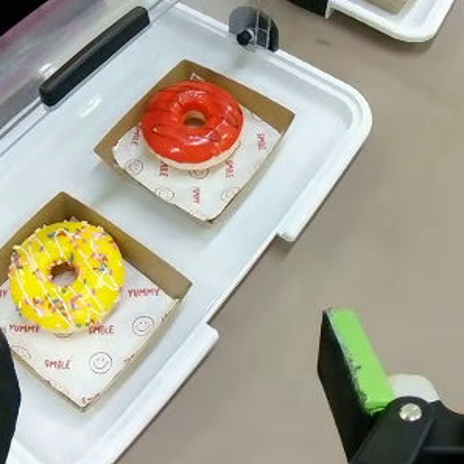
The physical width of the red-iced donut @ [193, 119] comes out to 9.2 cm.
The physical width of the yellow donut @ [80, 246] comes out to 9.2 cm.
The camera's distance to the red-iced donut @ [193, 119] comes out to 51.9 cm.
